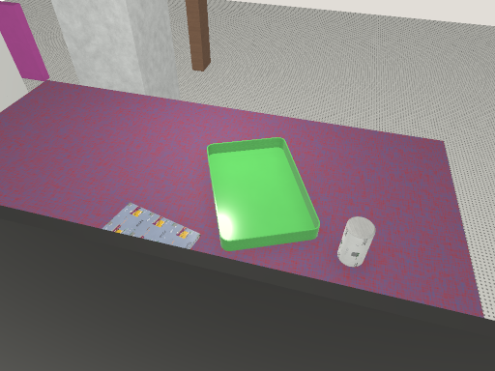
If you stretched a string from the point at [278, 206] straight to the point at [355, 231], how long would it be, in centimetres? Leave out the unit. 26.9
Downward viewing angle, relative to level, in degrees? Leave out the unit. 44
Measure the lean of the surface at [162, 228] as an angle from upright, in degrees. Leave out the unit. 90
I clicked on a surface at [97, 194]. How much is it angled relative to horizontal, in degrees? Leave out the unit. 0
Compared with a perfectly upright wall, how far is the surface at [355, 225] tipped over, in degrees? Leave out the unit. 89
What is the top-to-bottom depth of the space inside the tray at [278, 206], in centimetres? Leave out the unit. 4.0
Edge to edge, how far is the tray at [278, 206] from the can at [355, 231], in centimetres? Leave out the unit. 6.6
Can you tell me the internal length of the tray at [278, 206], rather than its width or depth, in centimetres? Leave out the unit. 40.0
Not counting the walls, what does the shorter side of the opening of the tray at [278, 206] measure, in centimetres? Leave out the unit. 25.8
